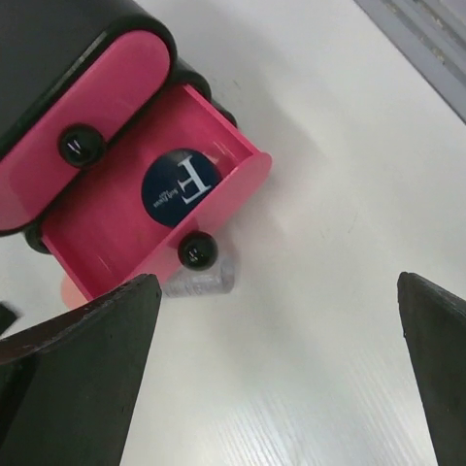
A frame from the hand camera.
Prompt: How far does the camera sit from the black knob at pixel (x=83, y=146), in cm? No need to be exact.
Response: 28

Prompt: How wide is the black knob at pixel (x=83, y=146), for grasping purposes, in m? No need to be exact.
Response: 0.03

